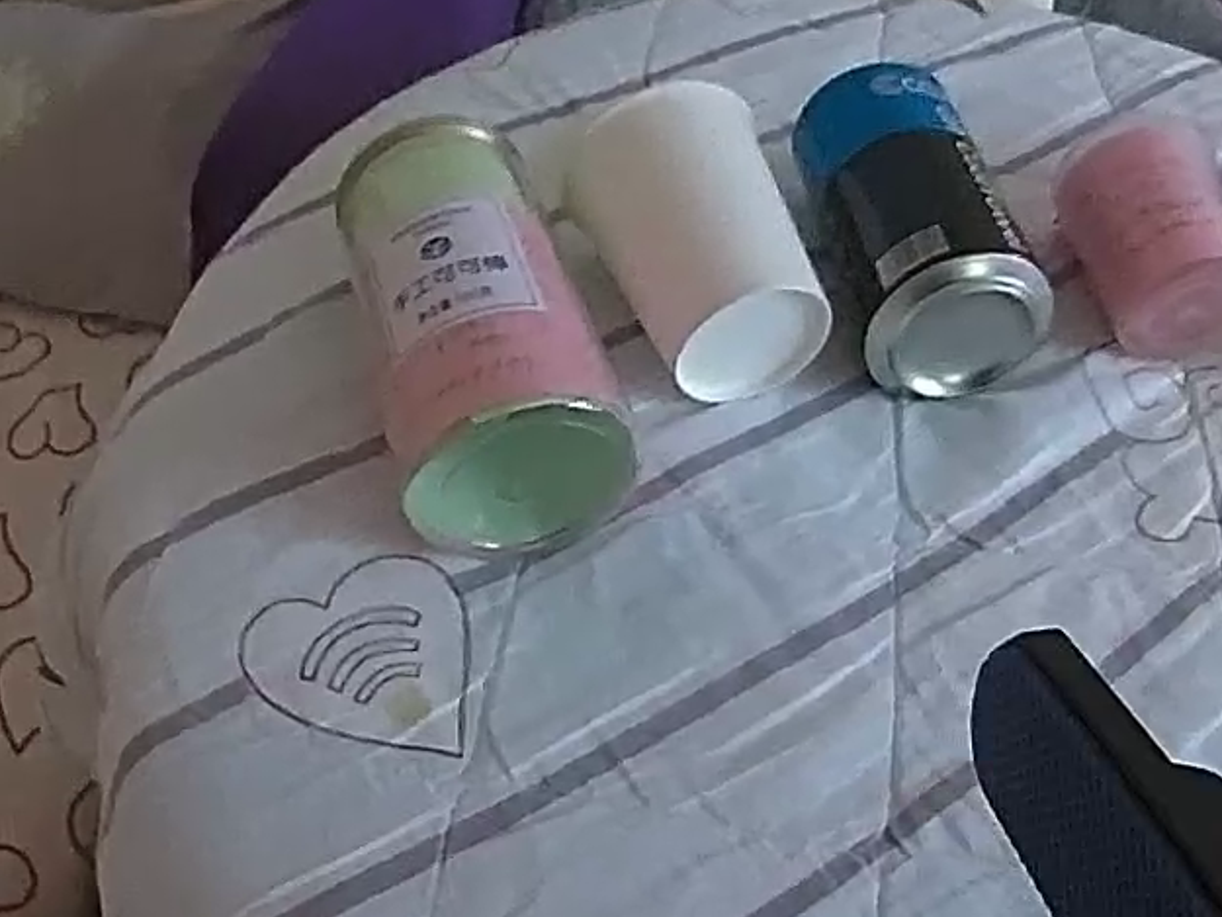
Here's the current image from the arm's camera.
For the pink cup at (1158, 241) to end up at the green-pink can at (483, 339), does it shift right or left?
left
Is the white paper cup at (698, 241) narrower than 0.03 m or not?
no
Judging by the photo, is the white paper cup at (698, 241) more to the left or more to the right than the pink cup at (1158, 241)?
left
With the wrist camera held in place, toward which side should the blue-black can at (923, 231) be moved to centre it horizontally in the image?
left
